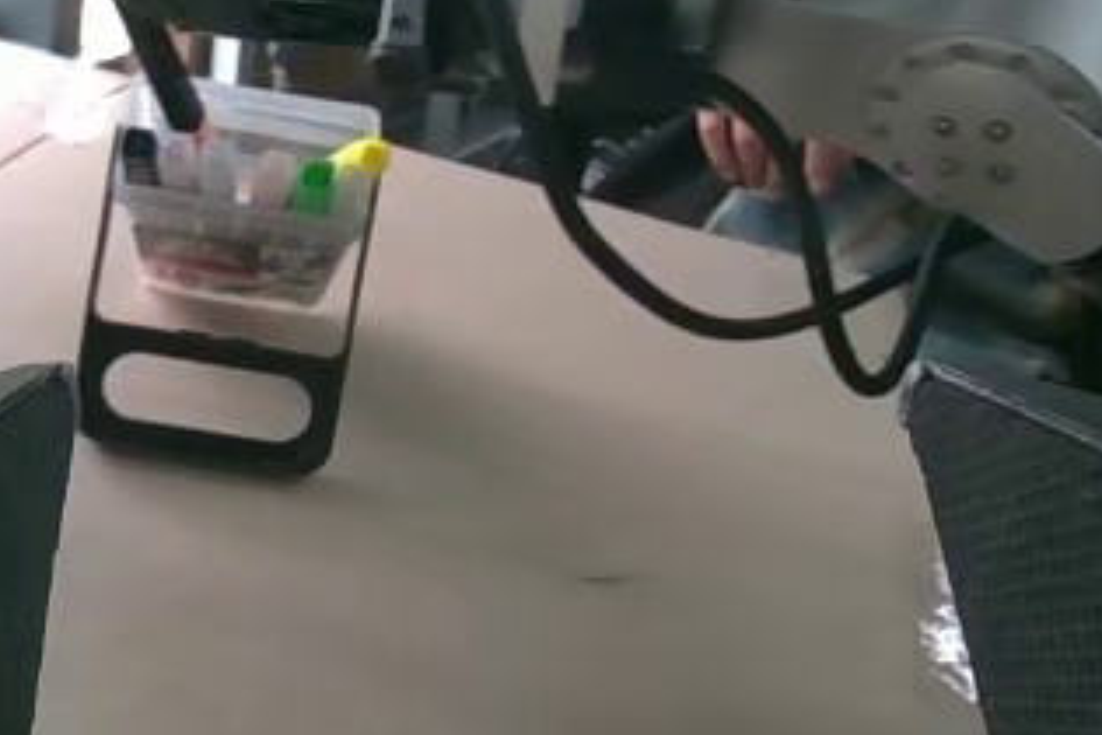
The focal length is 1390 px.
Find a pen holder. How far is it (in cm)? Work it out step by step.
Location: (239, 274)
Edges: (96, 254), (358, 298)
Apparent span = sqrt((358 - 96)^2 + (298 - 254)^2) = 266 px
Actual span ≈ 8.0 cm
Distance = focal length * actual span / apparent span = 1390 * 8.0 / 266 = 41.8 cm
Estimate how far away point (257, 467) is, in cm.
40.6
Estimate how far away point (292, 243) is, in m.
0.386
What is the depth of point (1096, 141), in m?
0.287
